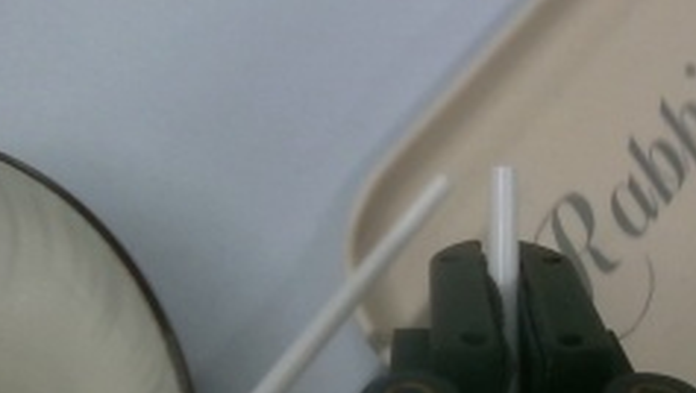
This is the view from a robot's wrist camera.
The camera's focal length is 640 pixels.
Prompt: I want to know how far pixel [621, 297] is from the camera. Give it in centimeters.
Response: 13.5 centimeters.

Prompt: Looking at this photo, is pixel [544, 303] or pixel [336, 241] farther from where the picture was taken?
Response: Pixel [336, 241].

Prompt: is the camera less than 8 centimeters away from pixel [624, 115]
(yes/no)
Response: No.

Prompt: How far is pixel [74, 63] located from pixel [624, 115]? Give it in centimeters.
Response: 14.9 centimeters.

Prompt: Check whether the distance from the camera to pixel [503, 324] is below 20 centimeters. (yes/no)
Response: Yes.

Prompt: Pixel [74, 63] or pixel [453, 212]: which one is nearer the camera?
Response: Pixel [453, 212].

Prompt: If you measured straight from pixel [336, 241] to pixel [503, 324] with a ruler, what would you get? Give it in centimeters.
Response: 7.3 centimeters.

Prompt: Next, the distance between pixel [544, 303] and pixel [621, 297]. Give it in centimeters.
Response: 6.4 centimeters.

